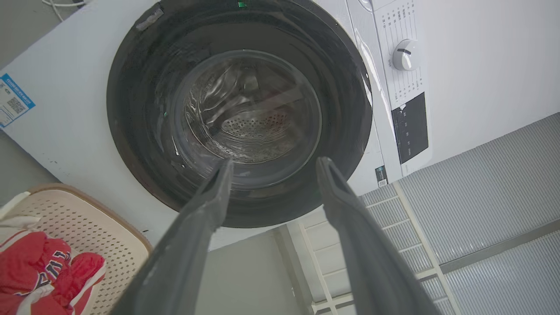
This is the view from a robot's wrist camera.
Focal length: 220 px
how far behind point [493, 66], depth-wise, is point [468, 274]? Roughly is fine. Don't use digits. one thousand sixty-three millimetres
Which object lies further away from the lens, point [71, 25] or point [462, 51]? point [462, 51]
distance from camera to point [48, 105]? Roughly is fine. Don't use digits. three hundred ninety-four millimetres
